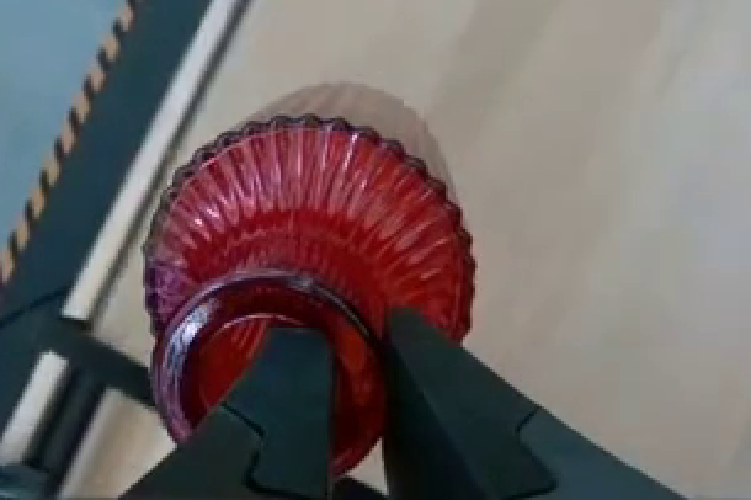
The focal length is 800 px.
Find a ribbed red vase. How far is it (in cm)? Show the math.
Location: (311, 237)
Edge pixels: (146, 279), (471, 279)
Size in pixels = 471 − 146 = 325 px
Real size ≈ 4.8 cm
Distance from the camera = focal length × real size / size in pixels = 800 × 4.8 / 325 = 11.8 cm
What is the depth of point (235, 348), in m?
0.10
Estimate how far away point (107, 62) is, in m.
1.49
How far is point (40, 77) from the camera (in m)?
1.52
